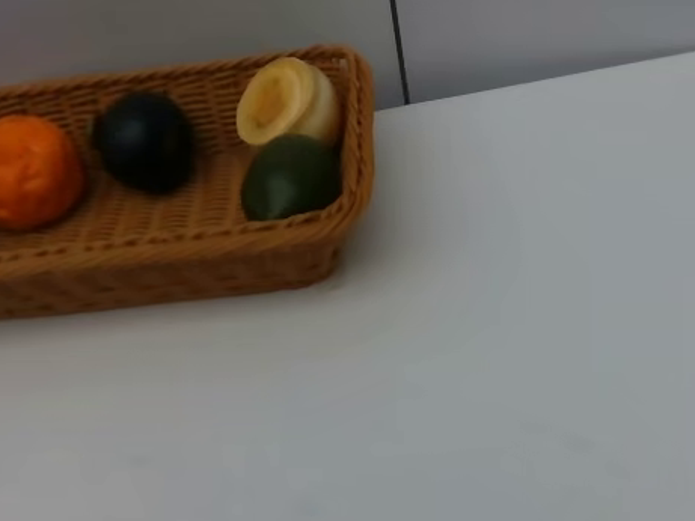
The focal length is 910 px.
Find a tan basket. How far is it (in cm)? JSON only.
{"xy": [131, 249], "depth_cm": 49.3}
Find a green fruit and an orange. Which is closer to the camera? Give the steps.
Green fruit: at (293, 178), depth ≈ 52.0 cm
Orange: at (21, 170), depth ≈ 57.5 cm
Compare the depths: 52.0 < 57.5
Closer to the camera: green fruit
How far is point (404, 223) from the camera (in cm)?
58.1
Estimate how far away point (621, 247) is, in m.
0.535
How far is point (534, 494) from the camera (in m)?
0.429
